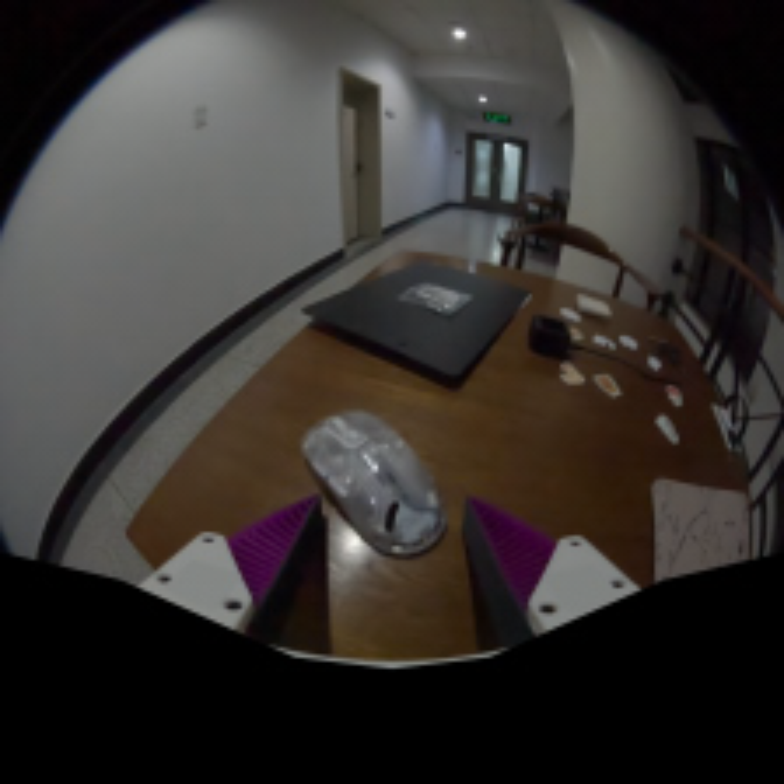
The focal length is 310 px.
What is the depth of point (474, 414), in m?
0.274
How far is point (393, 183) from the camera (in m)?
3.411
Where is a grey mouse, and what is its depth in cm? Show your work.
Pixel: (376, 481)
Opposite edges: (340, 509), (415, 457)
Apparent size = √((415 - 340)² + (509 - 457)²) = 91 px
Physical size ≈ 6.0 cm
Depth = focal length · physical size / apparent size = 310 · 6.0 / 91 = 20.4 cm
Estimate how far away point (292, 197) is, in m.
1.926
